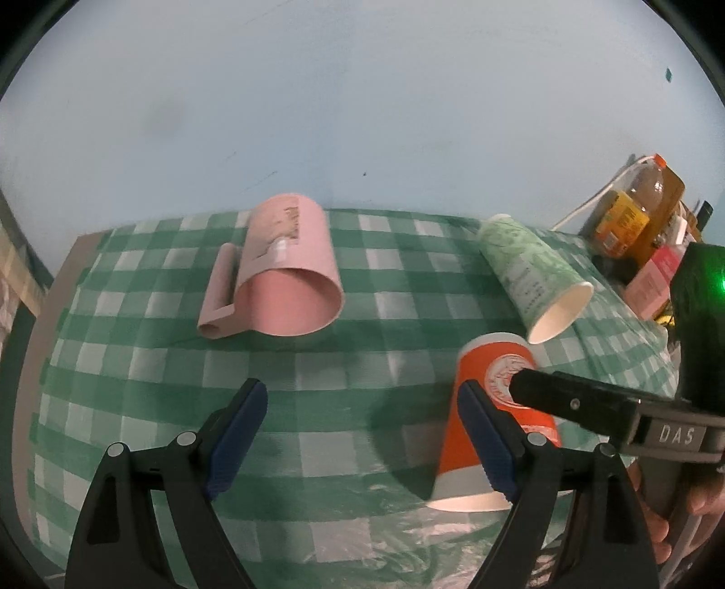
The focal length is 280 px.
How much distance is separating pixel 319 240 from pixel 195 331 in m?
0.12

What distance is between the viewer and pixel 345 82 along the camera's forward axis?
0.20 meters

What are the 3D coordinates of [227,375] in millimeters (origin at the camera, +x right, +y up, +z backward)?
(-95, -51, -179)

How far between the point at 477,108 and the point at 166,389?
399 mm

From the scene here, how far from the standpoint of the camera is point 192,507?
4.3 centimetres

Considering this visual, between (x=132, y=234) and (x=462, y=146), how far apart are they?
1.338 feet

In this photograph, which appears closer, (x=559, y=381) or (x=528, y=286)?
(x=559, y=381)

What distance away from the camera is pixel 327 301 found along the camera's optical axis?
0.21m

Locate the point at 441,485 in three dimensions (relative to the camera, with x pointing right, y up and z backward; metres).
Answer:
(0.044, -0.098, -0.125)

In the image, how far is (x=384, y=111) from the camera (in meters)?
0.23

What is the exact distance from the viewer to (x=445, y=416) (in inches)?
7.41

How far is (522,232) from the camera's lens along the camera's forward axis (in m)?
0.25

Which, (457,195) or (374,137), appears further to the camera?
(457,195)

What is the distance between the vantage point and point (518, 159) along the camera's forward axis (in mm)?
294

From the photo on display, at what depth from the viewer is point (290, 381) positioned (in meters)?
0.19

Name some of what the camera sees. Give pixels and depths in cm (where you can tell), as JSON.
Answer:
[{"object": "checked tablecloth", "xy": [317, 362], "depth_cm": 20.0}, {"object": "green cup", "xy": [529, 267], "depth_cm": 22.1}, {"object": "bottle", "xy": [634, 213]}, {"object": "orange cup", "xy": [457, 448], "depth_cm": 13.0}, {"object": "pink mug", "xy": [281, 267]}]

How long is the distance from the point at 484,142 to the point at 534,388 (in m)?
0.30

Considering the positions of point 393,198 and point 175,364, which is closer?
point 175,364
